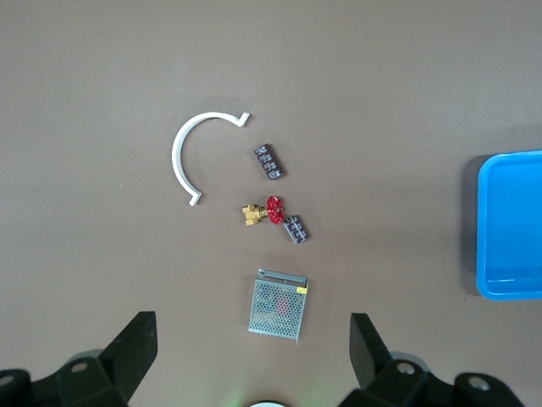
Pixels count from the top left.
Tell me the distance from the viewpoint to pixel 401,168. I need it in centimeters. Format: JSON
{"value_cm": 59.1}
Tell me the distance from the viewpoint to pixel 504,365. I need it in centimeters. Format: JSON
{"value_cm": 64.5}
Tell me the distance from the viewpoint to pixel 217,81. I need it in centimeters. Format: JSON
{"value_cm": 59.2}
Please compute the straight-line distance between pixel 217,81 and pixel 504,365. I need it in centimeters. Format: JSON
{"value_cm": 78.0}
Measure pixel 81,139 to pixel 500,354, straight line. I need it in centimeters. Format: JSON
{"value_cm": 92.5}
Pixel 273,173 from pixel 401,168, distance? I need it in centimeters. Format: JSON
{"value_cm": 23.3}
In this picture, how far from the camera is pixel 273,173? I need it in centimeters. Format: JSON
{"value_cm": 58.6}
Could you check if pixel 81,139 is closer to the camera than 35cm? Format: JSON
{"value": false}
